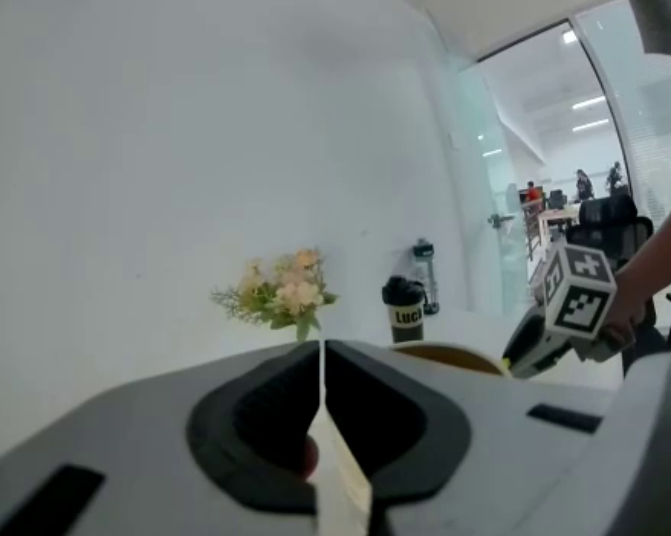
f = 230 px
Query: What's the camera depth reading for pixel (421, 130)? Report lengths in millimetres. Digits only.
Result: 836
Query: What depth does the camera see pixel (124, 362) at? Report lengths in millimetres. Digits only.
Result: 337
Query: How far does the camera sit from pixel (121, 196)? Report lengths in millimetres. Digits only.
Result: 318
Query: In this picture, how far from the camera is pixel (437, 223)? Report lengths in millimetres. Digits only.
Result: 894
Query: Estimate the true distance between pixel (233, 350) and pixel (437, 223). Report lengths in millimetres. Digits only.
Result: 845
Query: Nearer to camera: pixel (145, 264), or pixel (233, 350)?
Result: pixel (145, 264)
